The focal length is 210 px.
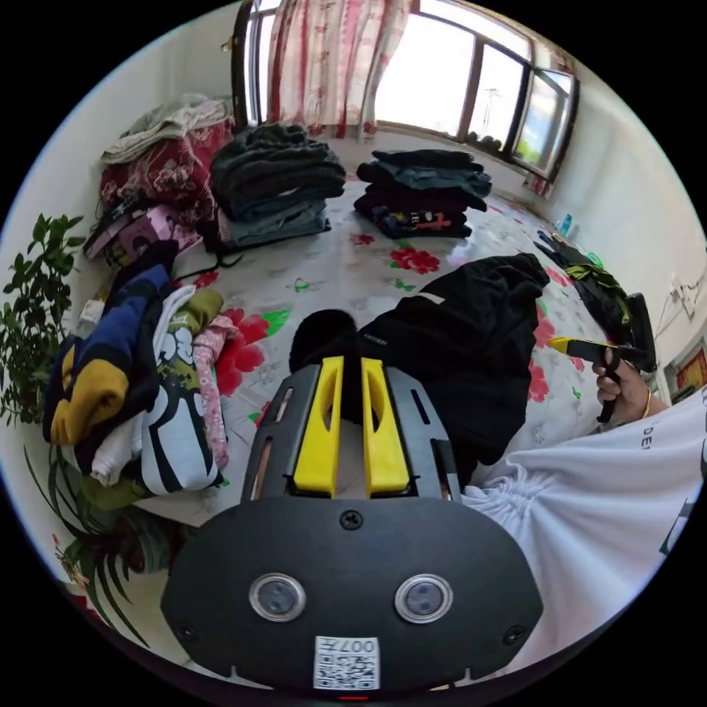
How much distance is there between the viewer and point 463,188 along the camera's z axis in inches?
18.60

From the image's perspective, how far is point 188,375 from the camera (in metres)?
0.23

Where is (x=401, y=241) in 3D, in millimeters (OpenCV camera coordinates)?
(162, -399, 634)

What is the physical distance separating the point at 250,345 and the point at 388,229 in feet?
1.88

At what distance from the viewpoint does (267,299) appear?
1.520 feet

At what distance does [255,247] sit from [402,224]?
495 mm

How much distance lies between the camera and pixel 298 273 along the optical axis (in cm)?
51.7

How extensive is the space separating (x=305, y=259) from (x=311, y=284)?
0.398 ft

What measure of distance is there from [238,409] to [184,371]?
0.13 metres

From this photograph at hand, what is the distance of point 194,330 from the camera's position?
28.2cm

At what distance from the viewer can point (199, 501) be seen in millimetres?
231

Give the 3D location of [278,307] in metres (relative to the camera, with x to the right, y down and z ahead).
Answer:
(-0.176, -0.118, 0.451)

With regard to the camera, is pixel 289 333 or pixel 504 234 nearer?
pixel 289 333

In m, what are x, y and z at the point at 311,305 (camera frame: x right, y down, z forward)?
(-0.097, -0.121, 0.458)

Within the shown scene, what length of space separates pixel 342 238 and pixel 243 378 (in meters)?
0.54

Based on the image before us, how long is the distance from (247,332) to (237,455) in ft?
0.83

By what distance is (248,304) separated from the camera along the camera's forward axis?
45.3cm

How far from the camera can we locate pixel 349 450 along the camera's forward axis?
0.989 feet

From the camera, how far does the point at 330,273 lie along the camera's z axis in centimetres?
52.1

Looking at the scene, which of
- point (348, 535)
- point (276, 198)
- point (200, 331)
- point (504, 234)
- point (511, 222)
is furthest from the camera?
point (511, 222)

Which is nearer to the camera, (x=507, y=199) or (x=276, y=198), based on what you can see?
(x=276, y=198)

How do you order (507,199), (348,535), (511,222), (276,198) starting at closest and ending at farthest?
(348,535)
(276,198)
(511,222)
(507,199)

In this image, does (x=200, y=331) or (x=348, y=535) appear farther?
(x=200, y=331)
